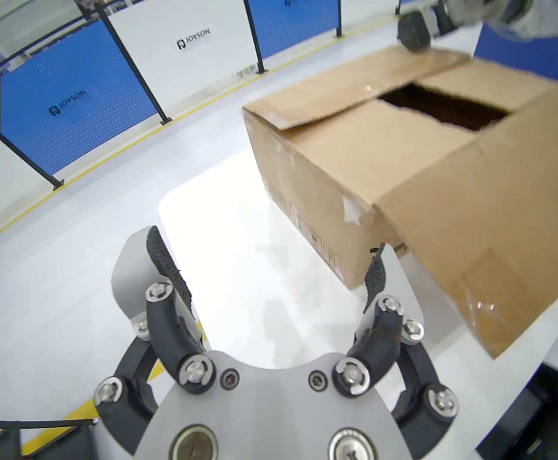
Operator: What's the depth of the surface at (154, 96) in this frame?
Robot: 2.26 m.
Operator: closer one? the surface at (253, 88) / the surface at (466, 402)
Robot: The surface at (466, 402).
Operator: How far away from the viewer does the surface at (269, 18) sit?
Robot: 2.36 m.
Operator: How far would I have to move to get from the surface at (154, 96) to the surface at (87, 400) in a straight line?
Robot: 2.74 m.
